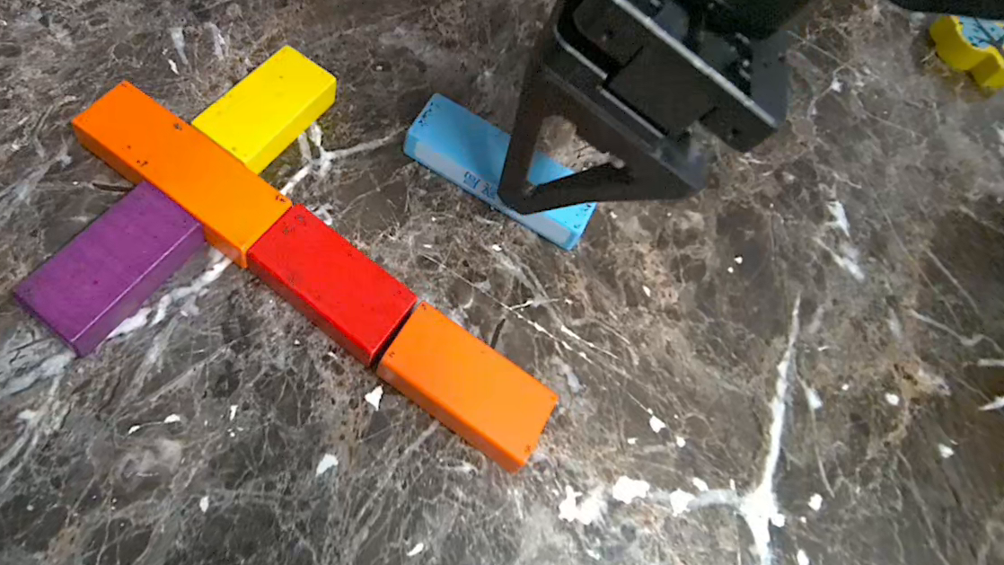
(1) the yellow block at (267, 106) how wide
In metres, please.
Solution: 0.033 metres
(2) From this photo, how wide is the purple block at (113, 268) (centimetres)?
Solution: 3.3 centimetres
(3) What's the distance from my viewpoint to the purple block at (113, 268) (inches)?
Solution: 8.4 inches
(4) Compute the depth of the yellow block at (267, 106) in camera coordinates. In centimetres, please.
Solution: 25.9 centimetres
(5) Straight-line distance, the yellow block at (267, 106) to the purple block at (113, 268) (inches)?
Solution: 3.5 inches
